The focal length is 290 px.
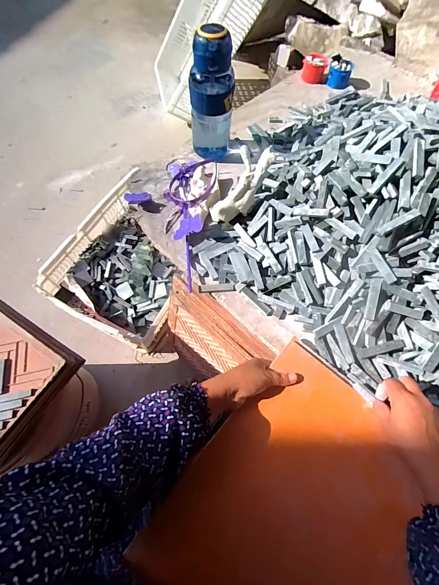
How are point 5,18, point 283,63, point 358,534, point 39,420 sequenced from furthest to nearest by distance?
point 5,18, point 283,63, point 39,420, point 358,534

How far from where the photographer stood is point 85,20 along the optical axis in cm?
146.0

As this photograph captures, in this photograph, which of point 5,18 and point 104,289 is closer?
point 104,289

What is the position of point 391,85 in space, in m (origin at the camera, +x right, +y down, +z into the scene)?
(0.469, -0.563, 0.783)

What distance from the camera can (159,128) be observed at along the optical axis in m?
1.275

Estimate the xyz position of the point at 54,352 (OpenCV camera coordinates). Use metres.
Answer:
(-0.302, 0.110, 0.526)

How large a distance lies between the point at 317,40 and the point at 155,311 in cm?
108.5

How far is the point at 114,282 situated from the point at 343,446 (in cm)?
76.1

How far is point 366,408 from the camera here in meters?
0.408

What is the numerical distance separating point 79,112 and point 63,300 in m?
0.862

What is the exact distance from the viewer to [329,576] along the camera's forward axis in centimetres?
34.9

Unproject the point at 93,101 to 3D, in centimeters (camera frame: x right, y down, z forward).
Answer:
(-54.3, -82.4, 124.3)

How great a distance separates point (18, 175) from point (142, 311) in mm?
647

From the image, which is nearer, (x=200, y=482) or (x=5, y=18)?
(x=200, y=482)

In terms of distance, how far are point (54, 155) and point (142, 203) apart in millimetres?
764

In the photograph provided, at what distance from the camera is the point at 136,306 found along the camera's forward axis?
0.918 m

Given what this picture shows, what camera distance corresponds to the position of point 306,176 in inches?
19.83

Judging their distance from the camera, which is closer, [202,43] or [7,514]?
[7,514]

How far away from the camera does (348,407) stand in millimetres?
415

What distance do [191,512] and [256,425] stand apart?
135mm

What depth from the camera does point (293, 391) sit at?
1.407ft

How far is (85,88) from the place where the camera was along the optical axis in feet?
4.111

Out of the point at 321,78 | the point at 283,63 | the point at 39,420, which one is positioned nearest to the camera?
the point at 39,420
